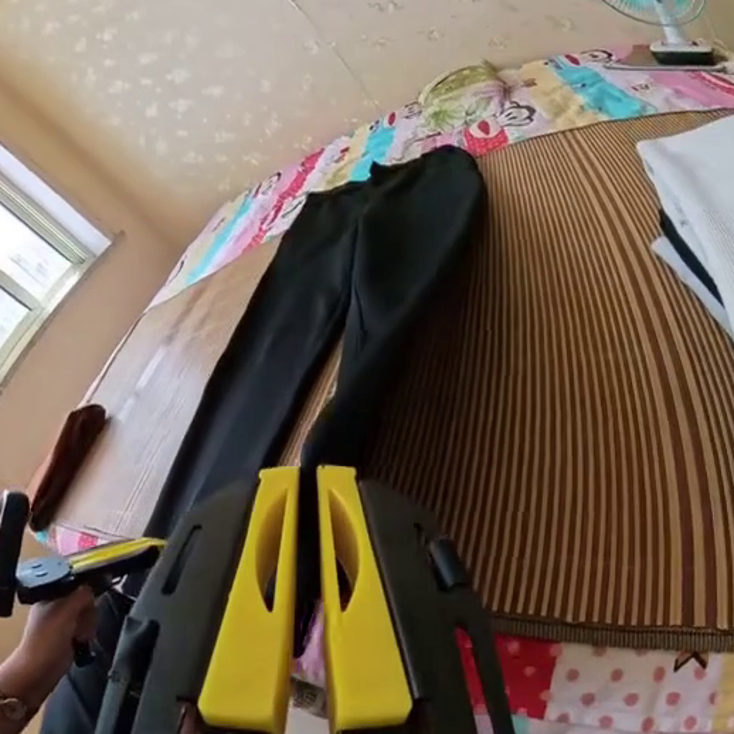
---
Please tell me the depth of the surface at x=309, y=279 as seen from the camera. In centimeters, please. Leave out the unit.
70.4
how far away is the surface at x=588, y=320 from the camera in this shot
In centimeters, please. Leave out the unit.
36.9
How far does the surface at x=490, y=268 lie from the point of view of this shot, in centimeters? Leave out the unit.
49.1
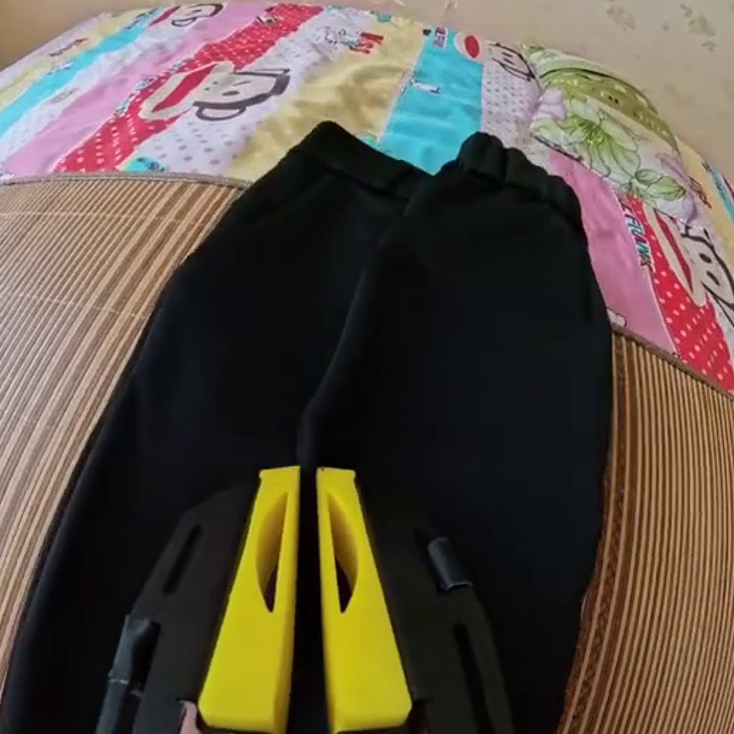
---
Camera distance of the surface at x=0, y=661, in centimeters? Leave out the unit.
12.1
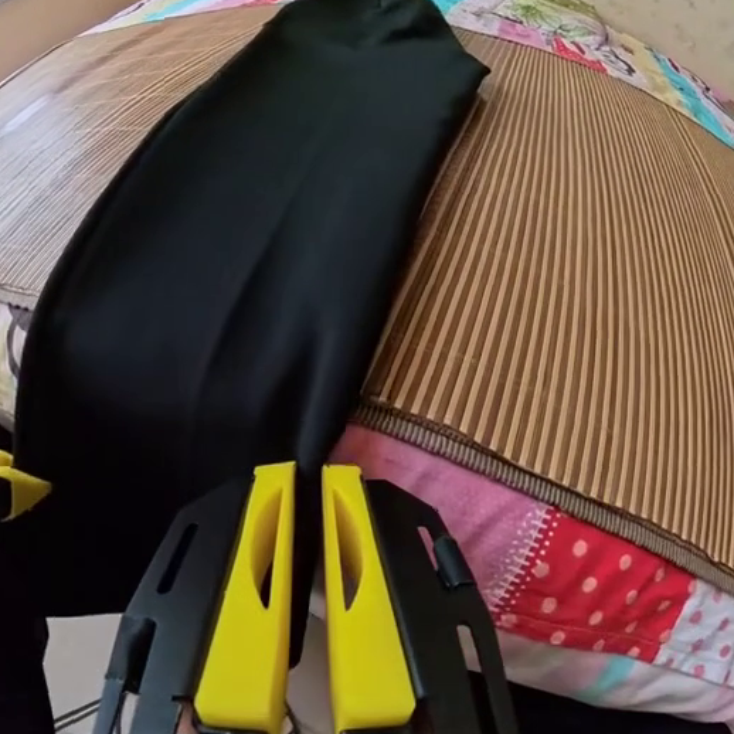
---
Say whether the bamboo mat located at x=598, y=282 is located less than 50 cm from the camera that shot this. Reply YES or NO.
YES
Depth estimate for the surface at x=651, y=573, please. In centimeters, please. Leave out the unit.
16.8
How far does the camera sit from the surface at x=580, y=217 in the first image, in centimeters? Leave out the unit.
48.3
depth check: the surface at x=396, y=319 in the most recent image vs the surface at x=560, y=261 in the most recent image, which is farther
surface at x=560, y=261 in the most recent image
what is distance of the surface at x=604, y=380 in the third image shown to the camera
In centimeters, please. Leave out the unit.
20.9
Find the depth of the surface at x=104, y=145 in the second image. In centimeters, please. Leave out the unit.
36.8
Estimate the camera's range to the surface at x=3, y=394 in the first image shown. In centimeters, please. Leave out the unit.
127.9
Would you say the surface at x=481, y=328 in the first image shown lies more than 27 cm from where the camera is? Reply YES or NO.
YES
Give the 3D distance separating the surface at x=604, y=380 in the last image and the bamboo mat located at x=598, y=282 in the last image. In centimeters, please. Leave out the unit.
7.5
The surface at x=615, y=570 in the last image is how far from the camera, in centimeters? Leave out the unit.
16.8
